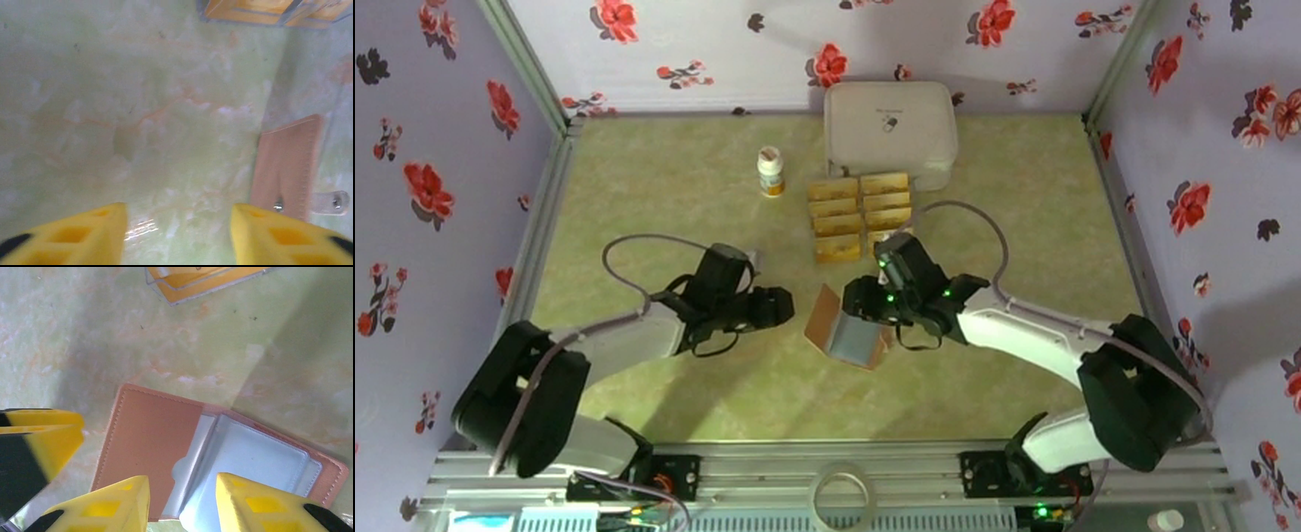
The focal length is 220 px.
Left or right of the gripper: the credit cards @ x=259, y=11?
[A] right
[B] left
[A]
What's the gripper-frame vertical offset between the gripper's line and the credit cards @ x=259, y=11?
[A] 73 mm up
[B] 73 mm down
[A]
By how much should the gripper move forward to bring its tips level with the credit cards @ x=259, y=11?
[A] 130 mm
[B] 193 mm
[A]
